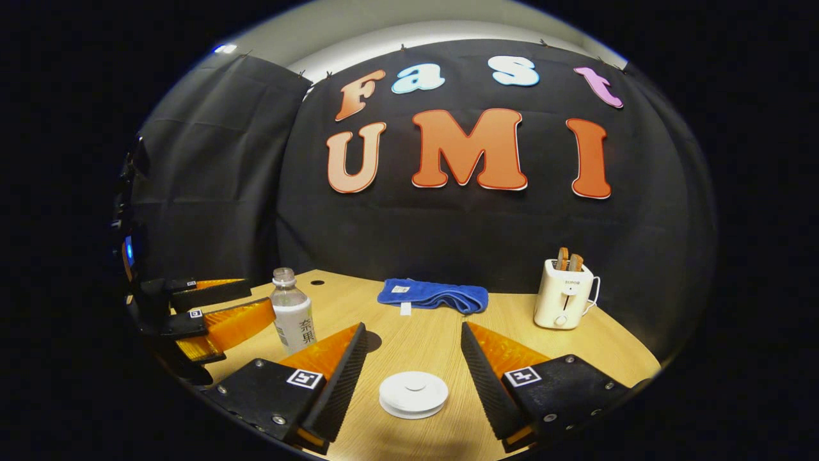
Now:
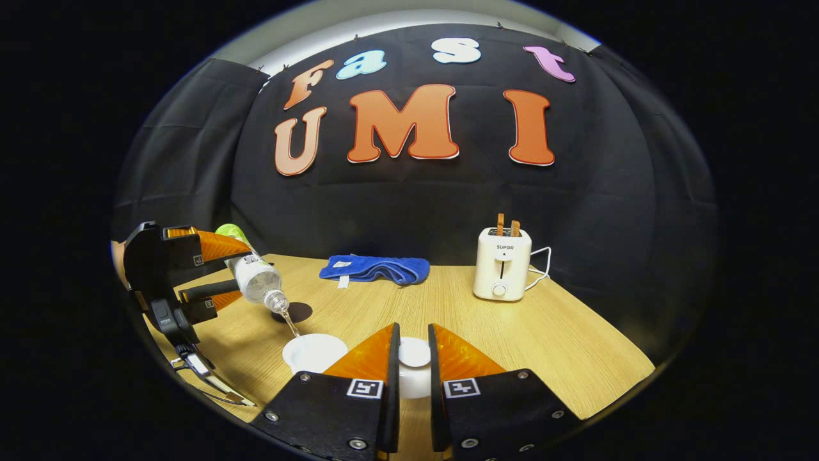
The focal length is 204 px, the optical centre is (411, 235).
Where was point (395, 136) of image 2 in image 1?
[463, 162]
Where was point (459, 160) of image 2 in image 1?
[525, 191]
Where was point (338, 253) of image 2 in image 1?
[394, 276]
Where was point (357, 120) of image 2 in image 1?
[423, 141]
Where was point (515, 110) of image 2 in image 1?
[577, 141]
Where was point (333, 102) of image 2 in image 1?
[391, 118]
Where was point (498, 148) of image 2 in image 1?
[561, 179]
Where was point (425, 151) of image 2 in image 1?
[494, 181]
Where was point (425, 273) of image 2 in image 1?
[486, 301]
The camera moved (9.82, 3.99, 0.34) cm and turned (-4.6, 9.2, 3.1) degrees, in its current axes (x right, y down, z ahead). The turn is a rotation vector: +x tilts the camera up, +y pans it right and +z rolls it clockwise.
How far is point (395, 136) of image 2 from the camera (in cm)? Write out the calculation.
Match in image 1: (463, 162)
Lens distortion: too large to triangulate
Depth by eye ≈ 55.6 cm
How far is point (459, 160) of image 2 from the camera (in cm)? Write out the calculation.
Match in image 1: (525, 191)
Lens distortion: too large to triangulate
Depth by eye ≈ 53.0 cm
